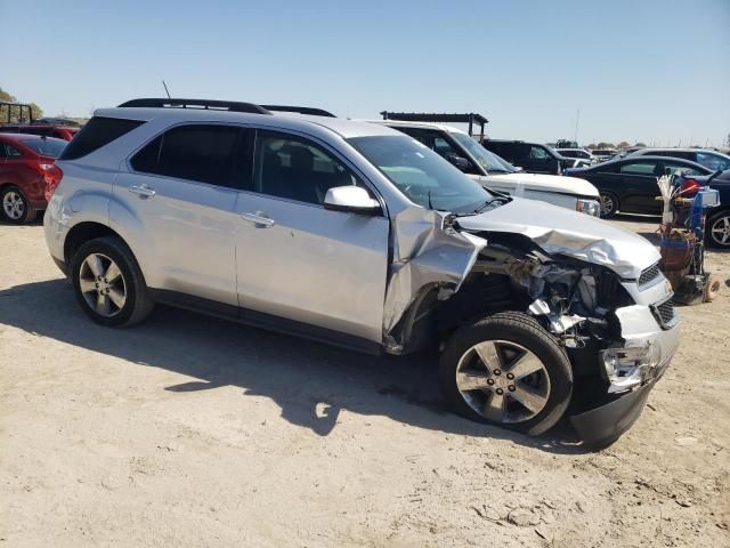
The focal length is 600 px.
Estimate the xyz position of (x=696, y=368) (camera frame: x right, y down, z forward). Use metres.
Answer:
(2.73, 0.78, 4.93)

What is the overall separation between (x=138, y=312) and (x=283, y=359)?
1.31 meters

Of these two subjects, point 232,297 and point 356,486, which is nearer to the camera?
point 356,486

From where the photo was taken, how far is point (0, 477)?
3029 mm

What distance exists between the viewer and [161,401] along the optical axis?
3896mm

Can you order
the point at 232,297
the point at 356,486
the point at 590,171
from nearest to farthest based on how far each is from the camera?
the point at 356,486 → the point at 232,297 → the point at 590,171

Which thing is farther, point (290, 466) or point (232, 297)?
point (232, 297)

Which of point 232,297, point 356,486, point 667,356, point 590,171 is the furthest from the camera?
point 590,171

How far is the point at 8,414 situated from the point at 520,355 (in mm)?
3144

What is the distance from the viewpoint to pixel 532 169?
18.4 metres

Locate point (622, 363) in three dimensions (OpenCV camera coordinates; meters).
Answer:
(1.51, 0.53, 3.51)

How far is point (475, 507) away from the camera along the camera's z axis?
297 centimetres

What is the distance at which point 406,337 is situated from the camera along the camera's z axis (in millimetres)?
3891

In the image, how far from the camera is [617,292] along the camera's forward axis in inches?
146

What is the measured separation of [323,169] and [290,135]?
39 cm

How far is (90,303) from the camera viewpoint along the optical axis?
201 inches

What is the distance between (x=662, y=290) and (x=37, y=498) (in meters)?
3.79

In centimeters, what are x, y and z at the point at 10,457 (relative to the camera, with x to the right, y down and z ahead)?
(-190, 98, 321)

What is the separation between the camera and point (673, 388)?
4.51 meters

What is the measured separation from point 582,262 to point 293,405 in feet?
6.75

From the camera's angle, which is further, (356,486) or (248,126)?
(248,126)

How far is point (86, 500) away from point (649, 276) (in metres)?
3.50

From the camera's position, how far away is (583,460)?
3.46 m
